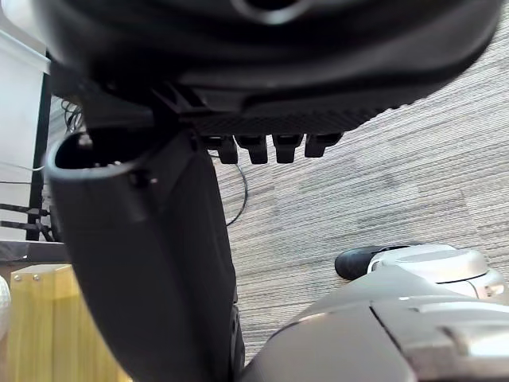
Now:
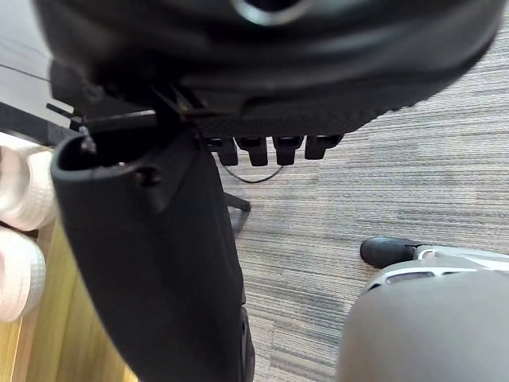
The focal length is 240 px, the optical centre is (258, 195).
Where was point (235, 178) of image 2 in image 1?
hidden
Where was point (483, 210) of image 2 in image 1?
[429, 201]
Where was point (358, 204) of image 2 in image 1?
[321, 224]
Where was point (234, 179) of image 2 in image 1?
hidden
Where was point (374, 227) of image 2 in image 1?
[341, 242]
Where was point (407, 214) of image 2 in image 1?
[366, 222]
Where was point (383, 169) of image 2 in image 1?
[332, 186]
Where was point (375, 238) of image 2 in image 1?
[345, 252]
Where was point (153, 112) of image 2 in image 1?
on the gripper
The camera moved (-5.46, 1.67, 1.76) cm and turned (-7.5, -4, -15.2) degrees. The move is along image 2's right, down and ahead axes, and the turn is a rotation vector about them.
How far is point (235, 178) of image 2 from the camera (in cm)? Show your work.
Match in image 1: hidden, so can't triangulate
Estimated depth ≈ 72.2 cm
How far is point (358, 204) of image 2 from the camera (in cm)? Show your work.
Match in image 1: (321, 224)
Lens distortion: small
Without the rotation = (321, 224) rotated by (7.5, 4, 15.2) degrees = (332, 211)
Disparity in x = 332 - 358 = -26 px
Pixels from centre = 332 - 258 = 74 px
Depth = (focal length × move right - pixels from centre × move ahead) / disparity = (240 × (-5.46) - 74 × 1.76) / (-26) = (-1310.4 - 130.24) / (-26) = -1440.64 / (-26) = 55.4 cm
